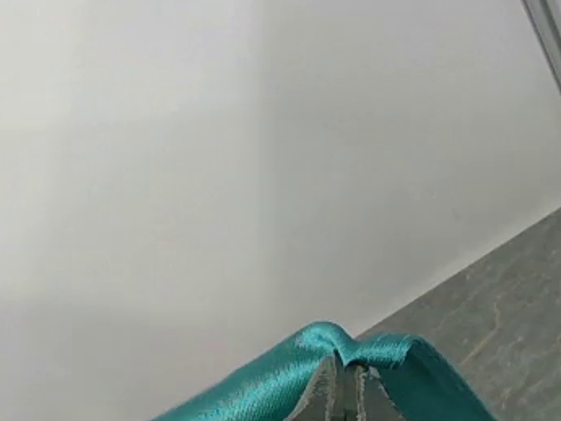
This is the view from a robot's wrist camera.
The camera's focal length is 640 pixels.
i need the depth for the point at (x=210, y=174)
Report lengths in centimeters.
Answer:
85.1 centimeters
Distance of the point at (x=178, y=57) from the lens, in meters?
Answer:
0.778 meters
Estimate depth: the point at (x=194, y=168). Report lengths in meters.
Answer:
0.844 meters
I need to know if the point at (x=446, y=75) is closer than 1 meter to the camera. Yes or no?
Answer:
yes
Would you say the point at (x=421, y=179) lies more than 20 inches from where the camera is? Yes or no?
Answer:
yes
